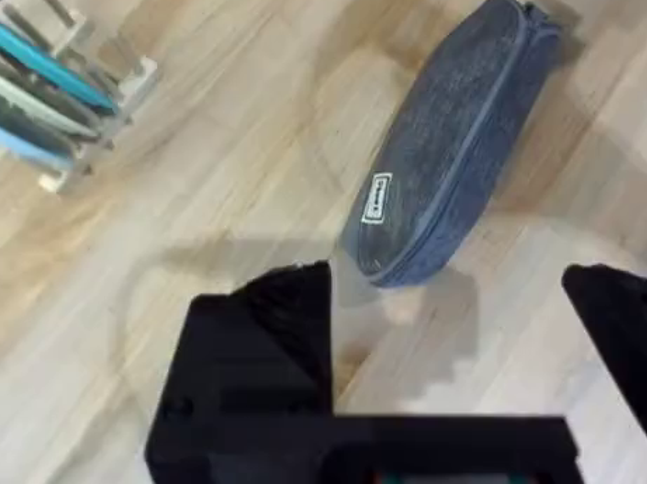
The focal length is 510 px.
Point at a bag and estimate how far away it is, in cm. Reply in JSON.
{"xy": [449, 139], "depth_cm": 33.3}
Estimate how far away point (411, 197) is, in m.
0.32
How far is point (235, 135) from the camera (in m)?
0.41
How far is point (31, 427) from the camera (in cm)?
36.9
